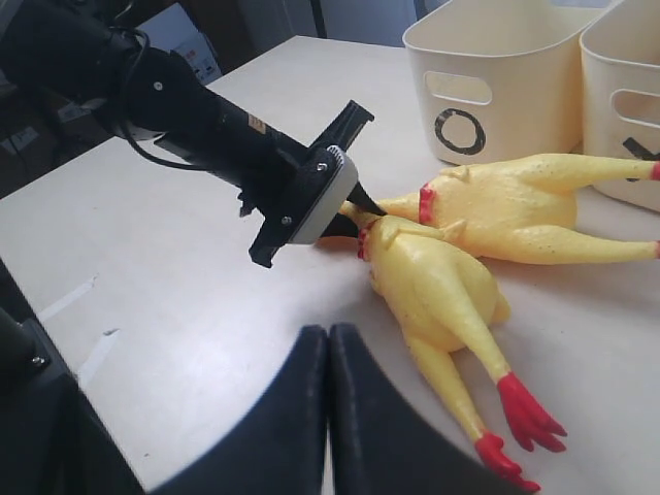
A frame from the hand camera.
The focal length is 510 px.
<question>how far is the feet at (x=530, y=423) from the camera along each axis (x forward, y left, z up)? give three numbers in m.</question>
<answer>(0.287, -0.113, -0.110)</answer>
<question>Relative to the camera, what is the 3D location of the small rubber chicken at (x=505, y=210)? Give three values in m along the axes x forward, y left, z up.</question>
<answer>(0.425, -0.148, 0.013)</answer>
